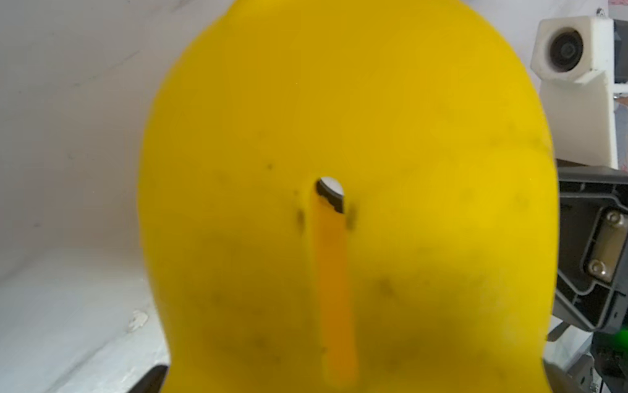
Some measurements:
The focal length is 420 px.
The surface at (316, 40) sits 7 cm from the camera.
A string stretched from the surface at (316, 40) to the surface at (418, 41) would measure 2 cm.
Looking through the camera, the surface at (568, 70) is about 19 cm away.
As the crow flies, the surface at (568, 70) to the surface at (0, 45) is 23 cm.
